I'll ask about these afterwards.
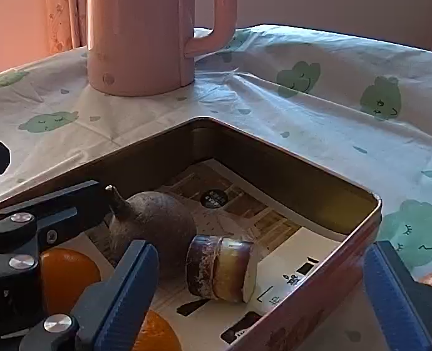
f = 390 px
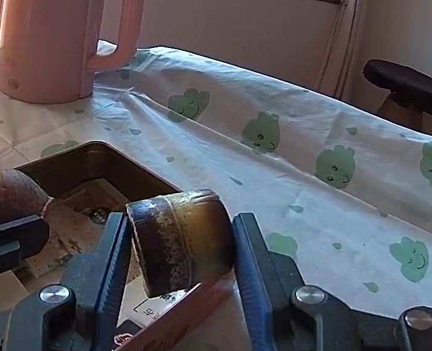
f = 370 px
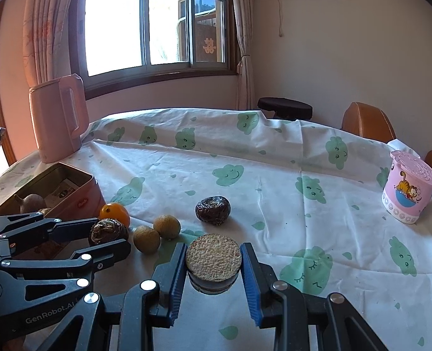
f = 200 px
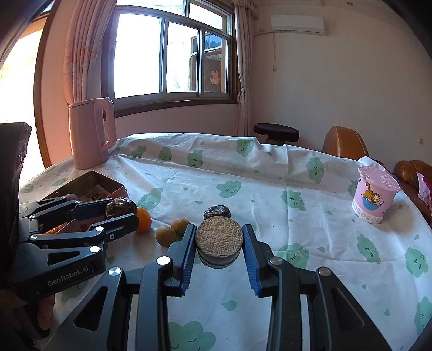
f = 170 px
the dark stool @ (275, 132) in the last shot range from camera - 1797 mm
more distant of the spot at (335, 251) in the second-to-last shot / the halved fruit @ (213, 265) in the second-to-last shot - the spot at (335, 251) in the second-to-last shot
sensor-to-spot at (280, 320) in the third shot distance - 53 mm
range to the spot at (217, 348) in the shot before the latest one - 94 mm
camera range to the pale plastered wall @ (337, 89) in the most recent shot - 1481 mm
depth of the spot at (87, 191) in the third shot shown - 194 mm
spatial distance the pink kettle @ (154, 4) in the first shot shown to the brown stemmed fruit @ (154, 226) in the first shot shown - 292 mm
